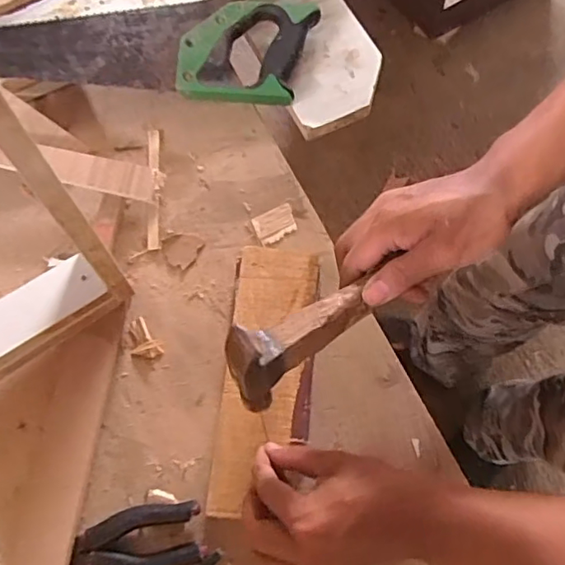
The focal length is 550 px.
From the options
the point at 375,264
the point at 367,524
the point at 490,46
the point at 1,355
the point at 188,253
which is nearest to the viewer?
the point at 367,524

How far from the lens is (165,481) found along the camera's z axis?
0.466 metres

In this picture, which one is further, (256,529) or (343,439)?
(343,439)

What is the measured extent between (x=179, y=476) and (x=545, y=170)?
1.205 feet

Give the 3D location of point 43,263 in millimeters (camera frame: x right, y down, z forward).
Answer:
(-238, -18, 550)

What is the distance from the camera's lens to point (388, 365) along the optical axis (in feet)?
1.612

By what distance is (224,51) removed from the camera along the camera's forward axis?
594mm

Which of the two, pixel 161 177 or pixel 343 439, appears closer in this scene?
pixel 343 439

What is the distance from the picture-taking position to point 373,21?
153.6 centimetres

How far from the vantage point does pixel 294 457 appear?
42.4 cm

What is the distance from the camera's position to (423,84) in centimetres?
157.2

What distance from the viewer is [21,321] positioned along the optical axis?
1.541 feet

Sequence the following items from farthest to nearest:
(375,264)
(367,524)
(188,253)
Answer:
(188,253) → (375,264) → (367,524)

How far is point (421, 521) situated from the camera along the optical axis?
363mm

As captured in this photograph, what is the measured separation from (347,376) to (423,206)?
0.593 feet

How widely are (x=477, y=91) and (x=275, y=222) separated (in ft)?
4.468

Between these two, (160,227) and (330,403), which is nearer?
(330,403)

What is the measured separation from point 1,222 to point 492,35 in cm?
147.0

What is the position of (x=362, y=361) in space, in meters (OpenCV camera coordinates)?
(0.072, 0.070, 0.494)

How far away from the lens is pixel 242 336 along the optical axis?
35.7 cm

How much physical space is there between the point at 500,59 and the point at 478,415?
1068 millimetres

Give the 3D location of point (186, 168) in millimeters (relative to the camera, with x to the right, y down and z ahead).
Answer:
(-99, -118, 574)

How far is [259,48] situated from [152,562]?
0.536 meters
